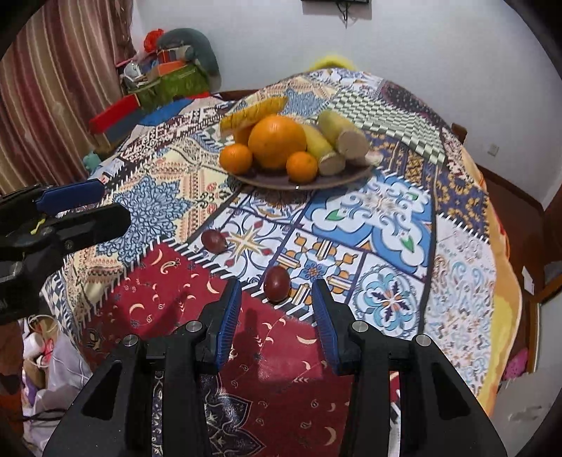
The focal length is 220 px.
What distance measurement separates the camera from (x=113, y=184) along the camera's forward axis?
0.316m

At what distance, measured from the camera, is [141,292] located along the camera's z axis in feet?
0.524

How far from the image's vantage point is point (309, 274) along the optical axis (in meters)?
0.167

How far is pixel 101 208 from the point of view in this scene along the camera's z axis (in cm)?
8.2

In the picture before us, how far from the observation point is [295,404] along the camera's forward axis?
10.2 cm

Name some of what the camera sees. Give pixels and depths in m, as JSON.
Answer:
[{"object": "plate", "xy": [351, 175], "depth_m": 0.219}]

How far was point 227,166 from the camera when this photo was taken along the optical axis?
0.221 meters

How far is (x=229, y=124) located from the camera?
21.0 cm

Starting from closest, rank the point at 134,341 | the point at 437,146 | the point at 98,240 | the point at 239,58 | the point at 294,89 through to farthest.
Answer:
the point at 134,341, the point at 98,240, the point at 437,146, the point at 294,89, the point at 239,58

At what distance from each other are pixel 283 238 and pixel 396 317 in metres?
0.115

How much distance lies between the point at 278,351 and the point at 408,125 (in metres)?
0.444

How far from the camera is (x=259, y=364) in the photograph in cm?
12.3

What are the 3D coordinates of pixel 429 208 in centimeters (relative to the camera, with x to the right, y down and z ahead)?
(17.7, -2.8, 20.2)

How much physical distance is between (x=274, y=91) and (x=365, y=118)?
0.224 metres

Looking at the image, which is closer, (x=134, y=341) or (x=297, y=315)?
(x=134, y=341)

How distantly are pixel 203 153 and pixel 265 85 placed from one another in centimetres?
140.3

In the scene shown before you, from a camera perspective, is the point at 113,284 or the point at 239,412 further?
the point at 113,284

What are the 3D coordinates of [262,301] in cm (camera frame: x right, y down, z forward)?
(-0.9, 5.1, 15.7)
